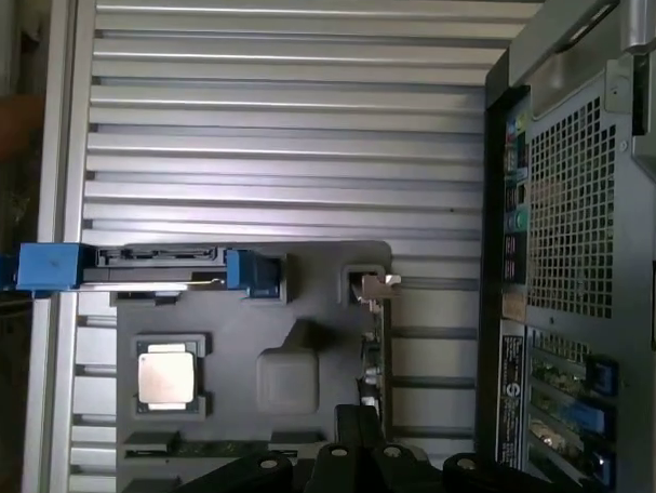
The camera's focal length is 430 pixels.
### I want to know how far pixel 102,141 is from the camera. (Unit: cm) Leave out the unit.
35.4

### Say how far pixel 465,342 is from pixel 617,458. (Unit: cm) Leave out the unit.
15.8

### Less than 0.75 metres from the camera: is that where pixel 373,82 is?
yes

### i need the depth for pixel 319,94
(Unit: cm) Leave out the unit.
35.6

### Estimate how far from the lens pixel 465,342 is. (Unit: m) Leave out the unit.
0.343

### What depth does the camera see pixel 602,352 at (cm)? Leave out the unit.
20.2

